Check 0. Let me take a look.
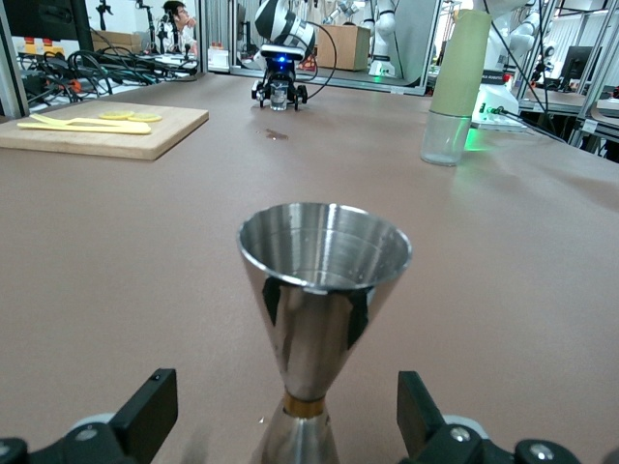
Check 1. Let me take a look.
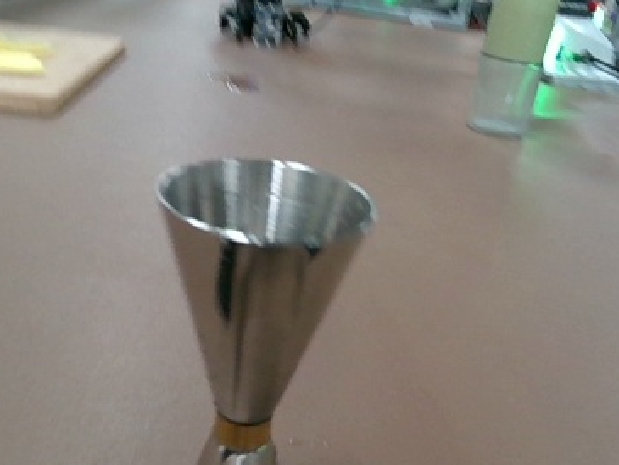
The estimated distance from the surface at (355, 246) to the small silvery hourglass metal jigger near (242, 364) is 38 millimeters.
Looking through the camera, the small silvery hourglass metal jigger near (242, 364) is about 152 millimeters away.
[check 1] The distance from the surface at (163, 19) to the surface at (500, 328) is 1062 millimeters.
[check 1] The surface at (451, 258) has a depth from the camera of 410 millimeters.
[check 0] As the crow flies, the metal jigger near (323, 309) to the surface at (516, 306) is 250 millimeters.
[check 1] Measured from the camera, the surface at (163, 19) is 1229 millimeters away.
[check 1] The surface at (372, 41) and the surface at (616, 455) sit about 1187 millimeters from each other.
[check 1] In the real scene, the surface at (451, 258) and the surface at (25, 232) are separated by 250 millimeters, point to point.
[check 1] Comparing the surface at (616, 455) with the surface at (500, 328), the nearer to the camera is the surface at (616, 455).
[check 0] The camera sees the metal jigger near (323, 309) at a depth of 89 millimeters.
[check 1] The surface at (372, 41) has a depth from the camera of 1342 millimeters.
